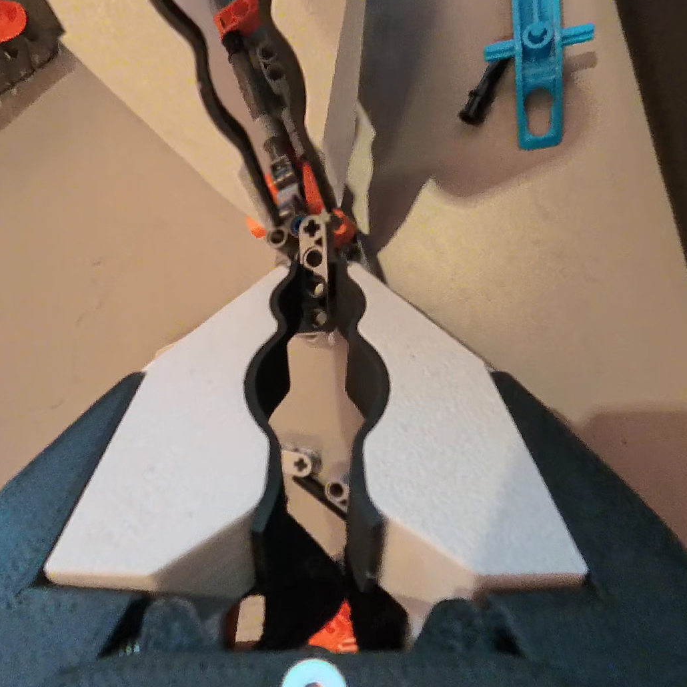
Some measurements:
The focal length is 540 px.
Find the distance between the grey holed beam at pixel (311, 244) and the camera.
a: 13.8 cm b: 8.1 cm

a

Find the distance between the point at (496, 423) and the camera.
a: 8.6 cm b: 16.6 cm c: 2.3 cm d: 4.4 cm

a

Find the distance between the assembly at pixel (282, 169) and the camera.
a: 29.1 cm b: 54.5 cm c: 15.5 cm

c

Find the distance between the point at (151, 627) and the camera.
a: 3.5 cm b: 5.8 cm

b

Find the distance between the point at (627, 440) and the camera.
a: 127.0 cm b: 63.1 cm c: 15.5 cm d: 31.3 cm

c

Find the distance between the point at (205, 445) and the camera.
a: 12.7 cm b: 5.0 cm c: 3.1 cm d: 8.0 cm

d

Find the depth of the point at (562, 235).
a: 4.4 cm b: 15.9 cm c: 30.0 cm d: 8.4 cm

b

